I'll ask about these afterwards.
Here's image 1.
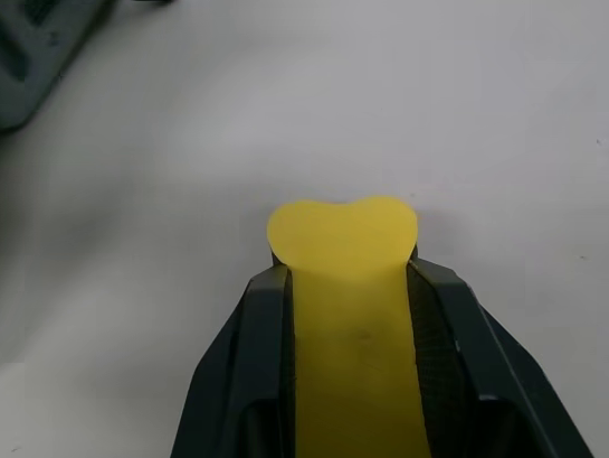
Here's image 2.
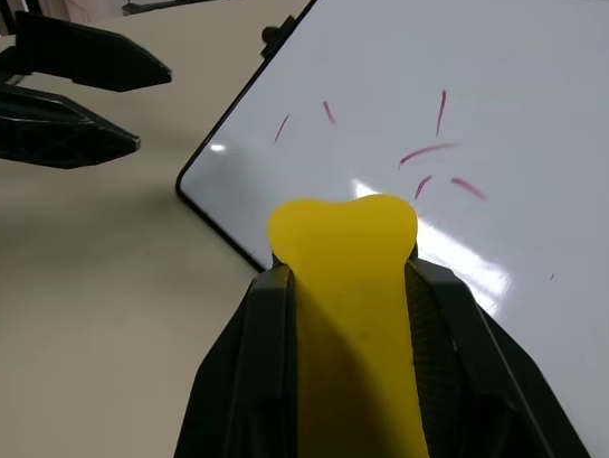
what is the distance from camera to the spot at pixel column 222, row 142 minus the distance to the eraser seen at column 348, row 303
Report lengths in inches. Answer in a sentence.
The spot at pixel column 222, row 142 is farther by 7 in.

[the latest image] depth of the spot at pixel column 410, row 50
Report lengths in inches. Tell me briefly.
9 in.

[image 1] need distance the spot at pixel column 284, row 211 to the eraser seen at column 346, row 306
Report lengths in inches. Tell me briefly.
Around 1 in.

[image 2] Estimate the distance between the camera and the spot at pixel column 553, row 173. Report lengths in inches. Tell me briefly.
7 in.

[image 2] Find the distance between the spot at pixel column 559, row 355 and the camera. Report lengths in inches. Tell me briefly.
6 in, roughly.

